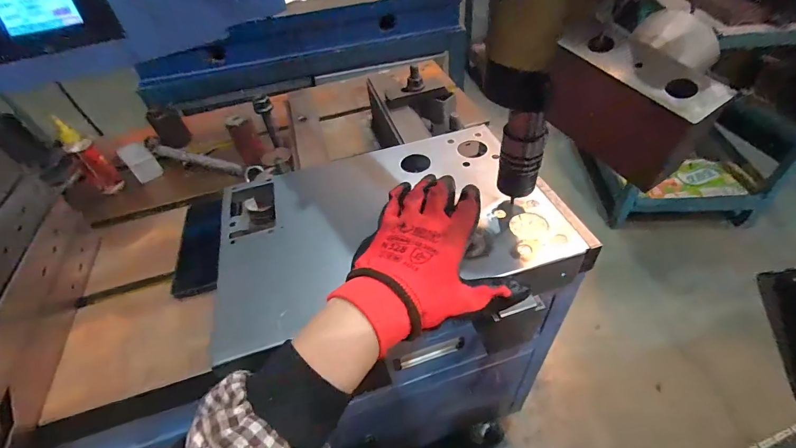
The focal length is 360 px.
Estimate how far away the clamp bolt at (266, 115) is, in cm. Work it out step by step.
Edge pixels: (259, 96), (279, 147)
True size ≈ 8.2 cm
Size in the image = √((279 - 259)² + (147 - 96)²) = 55 px
Depth = focal length · true size / size in the image = 360 · 8.2 / 55 = 53.7 cm
